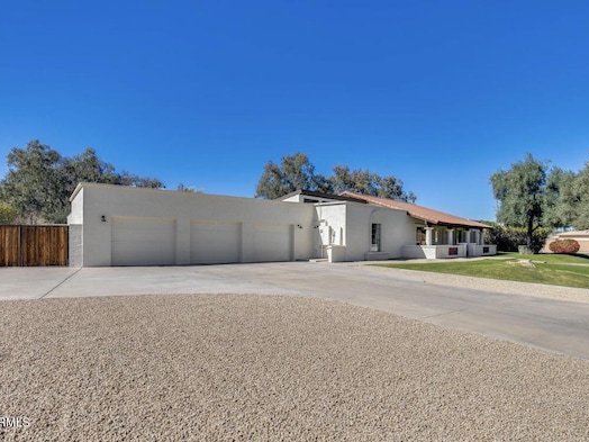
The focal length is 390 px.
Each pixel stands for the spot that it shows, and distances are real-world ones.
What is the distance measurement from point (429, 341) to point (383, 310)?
250cm

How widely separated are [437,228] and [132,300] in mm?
26801

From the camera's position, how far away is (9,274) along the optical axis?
574 inches

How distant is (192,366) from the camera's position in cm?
471

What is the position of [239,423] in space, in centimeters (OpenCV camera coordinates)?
(-45, 170, 331)

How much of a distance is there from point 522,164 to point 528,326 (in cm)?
3297

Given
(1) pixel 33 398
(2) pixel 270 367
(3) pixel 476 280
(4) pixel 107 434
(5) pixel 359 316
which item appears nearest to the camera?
(4) pixel 107 434

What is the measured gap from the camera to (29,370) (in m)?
4.50

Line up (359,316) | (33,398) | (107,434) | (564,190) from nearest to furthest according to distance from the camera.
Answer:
(107,434), (33,398), (359,316), (564,190)

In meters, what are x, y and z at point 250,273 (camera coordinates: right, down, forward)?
(-1.80, 2.18, 16.22)

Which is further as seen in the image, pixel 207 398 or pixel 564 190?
pixel 564 190

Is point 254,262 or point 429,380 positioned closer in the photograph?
point 429,380

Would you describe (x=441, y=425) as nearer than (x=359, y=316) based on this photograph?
Yes

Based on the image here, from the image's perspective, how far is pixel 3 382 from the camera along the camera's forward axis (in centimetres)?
415

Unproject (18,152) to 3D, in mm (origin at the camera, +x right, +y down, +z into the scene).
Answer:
(-24560, -6108, 36374)

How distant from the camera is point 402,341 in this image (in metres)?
5.91

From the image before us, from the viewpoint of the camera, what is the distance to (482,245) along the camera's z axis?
1324 inches

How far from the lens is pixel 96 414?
346 centimetres

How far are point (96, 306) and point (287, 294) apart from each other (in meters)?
4.51

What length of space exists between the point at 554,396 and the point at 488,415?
1.04 m

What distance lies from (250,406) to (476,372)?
2737mm

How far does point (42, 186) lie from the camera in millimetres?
37292

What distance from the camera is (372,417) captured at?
3.42 meters
